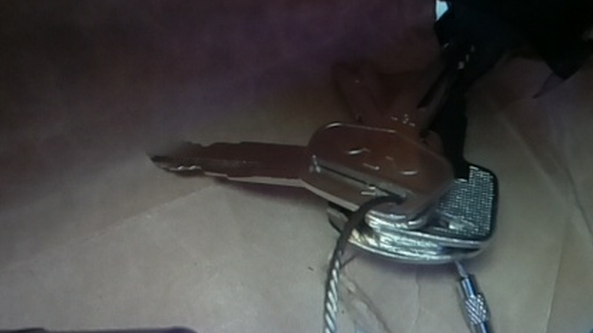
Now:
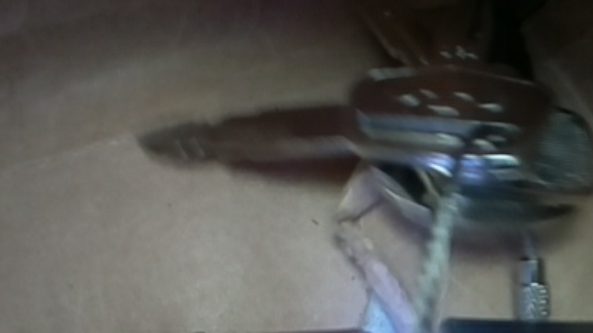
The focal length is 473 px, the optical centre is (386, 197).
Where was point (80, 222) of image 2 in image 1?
[128, 282]
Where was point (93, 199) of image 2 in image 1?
[136, 263]
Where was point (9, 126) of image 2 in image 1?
[61, 209]
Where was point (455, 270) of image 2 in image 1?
[423, 301]
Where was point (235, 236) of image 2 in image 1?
[249, 285]
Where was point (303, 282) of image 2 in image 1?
[304, 317]
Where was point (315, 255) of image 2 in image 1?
[312, 295]
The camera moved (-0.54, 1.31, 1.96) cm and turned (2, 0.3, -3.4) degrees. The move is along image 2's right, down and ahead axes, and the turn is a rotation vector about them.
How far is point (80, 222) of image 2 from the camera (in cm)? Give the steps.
Match in image 1: (128, 282)
Lens distortion: too large to triangulate
Estimated depth ≈ 7.0 cm
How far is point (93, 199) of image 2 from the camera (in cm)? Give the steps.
Match in image 1: (136, 263)
Lens distortion: too large to triangulate
Estimated depth ≈ 7.2 cm
